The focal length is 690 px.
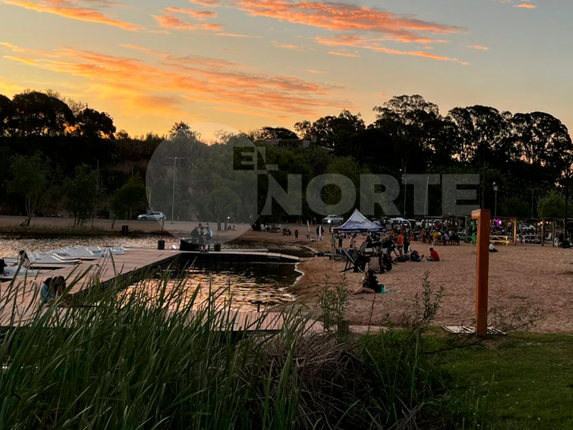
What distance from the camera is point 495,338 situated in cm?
909

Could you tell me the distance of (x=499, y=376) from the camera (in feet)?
22.8

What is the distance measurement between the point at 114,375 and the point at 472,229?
46.8 meters

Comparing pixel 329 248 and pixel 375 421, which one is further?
pixel 329 248

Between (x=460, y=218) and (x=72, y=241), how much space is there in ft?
97.5

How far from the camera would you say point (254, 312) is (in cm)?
1087

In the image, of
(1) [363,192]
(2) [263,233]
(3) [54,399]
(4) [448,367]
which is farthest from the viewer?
(1) [363,192]

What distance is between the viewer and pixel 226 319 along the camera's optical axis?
5001mm

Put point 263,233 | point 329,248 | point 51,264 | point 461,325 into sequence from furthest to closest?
point 263,233 → point 329,248 → point 51,264 → point 461,325

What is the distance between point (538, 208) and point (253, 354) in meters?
54.8

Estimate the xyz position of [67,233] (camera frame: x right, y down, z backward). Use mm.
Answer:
(-16365, 1362, -52213)

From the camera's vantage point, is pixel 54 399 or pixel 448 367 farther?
pixel 448 367

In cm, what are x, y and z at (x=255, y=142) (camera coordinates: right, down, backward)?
(-294, -681, -6479)

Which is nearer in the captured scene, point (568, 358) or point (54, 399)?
point (54, 399)

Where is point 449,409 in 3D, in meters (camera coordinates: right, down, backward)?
(1.36, 1.62, -5.74)

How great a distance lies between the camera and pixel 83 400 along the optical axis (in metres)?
3.68

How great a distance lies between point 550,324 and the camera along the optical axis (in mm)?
11289

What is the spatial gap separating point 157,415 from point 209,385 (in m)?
0.48

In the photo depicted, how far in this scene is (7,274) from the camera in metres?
19.0

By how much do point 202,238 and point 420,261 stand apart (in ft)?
46.3

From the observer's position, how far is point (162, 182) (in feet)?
223

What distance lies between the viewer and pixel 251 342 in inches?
200

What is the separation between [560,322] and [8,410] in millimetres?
10286
